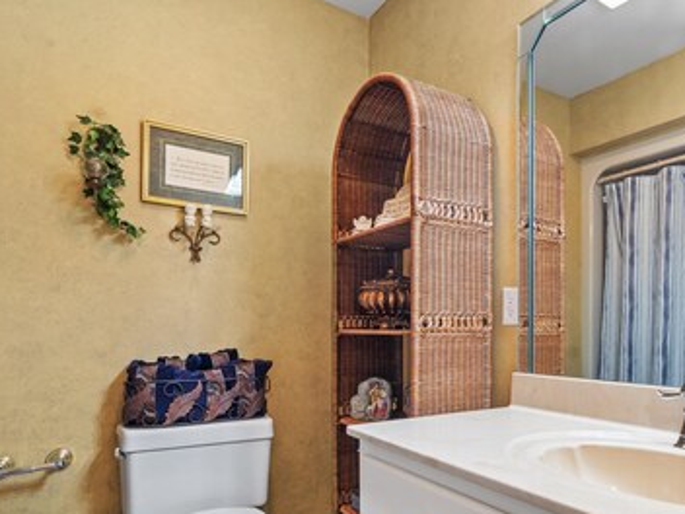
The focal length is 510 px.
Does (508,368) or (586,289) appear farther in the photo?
(508,368)

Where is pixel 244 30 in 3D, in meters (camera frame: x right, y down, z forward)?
(-0.38, -0.91, 2.21)

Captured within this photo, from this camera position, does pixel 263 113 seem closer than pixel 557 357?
No

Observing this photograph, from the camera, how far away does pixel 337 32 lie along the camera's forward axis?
7.98ft

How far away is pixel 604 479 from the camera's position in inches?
38.4

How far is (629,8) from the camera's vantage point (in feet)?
4.12

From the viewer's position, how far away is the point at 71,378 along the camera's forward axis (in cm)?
185

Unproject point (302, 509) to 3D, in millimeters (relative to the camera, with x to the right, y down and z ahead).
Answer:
(-157, 1062, 2136)

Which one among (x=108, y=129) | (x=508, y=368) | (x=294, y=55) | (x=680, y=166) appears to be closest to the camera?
(x=680, y=166)

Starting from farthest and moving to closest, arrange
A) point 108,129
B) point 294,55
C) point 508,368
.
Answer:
point 294,55 → point 108,129 → point 508,368

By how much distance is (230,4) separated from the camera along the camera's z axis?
220 centimetres

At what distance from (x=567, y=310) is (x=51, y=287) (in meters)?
1.65

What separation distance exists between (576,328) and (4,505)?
185 centimetres

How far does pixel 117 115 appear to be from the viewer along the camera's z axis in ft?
6.49

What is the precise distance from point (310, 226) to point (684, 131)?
4.92ft

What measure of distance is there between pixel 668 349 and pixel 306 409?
1478 mm

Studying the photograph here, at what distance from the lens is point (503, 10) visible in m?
1.69

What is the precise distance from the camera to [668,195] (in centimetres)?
113

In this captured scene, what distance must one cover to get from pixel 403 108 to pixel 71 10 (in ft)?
3.83

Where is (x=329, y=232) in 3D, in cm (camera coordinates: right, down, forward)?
(-4, -10, 231)

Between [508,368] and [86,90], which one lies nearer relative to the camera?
[508,368]

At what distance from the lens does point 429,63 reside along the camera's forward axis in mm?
2054

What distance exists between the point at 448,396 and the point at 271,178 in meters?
1.18
